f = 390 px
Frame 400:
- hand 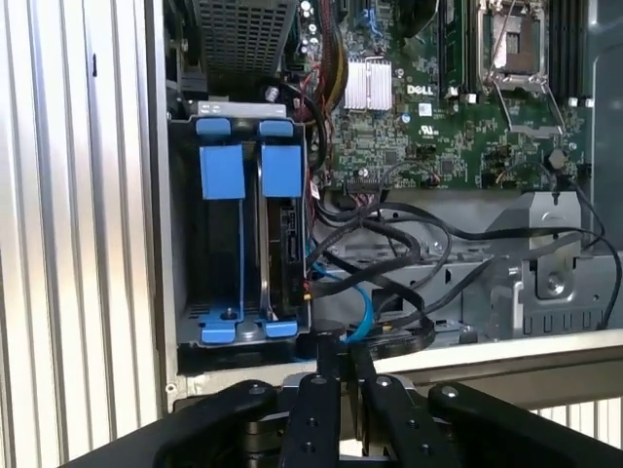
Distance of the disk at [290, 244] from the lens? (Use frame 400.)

~20.8 centimetres.

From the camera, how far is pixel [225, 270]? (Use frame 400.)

~33.2 centimetres.

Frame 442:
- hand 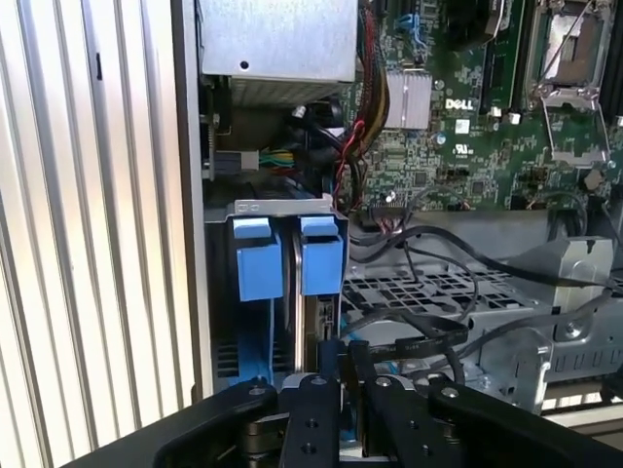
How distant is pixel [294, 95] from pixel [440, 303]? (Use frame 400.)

~17.9 centimetres.

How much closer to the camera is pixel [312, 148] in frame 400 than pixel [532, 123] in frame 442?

5.0 centimetres.

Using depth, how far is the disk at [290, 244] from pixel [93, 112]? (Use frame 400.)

~22.7 centimetres.

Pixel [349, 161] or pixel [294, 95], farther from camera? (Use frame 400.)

Pixel [349, 161].

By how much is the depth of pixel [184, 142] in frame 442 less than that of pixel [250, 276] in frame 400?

8.1 centimetres.

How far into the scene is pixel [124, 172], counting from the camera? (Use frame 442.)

~29.6 centimetres.

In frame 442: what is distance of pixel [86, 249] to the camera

~30.2 centimetres.

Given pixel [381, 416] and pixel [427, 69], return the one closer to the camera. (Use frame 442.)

Pixel [381, 416].

